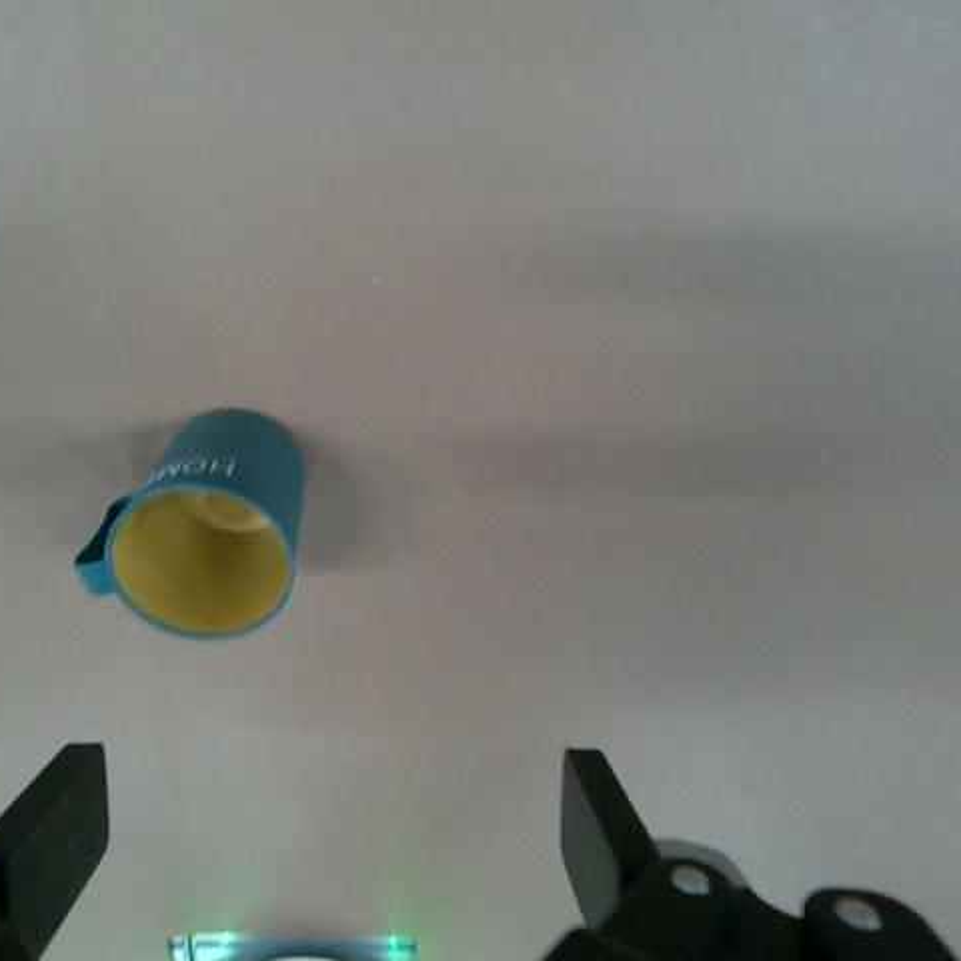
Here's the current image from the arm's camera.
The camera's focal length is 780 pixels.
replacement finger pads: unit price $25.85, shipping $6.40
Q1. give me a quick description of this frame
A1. A wrist camera view of a teal mug with a yellow inside on a plain pale surface, with black gripper fingers at the bottom edge.

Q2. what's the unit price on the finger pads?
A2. $25.85 each

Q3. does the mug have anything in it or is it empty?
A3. It looks empty.

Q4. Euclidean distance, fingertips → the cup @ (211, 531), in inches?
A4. 11.4 in.

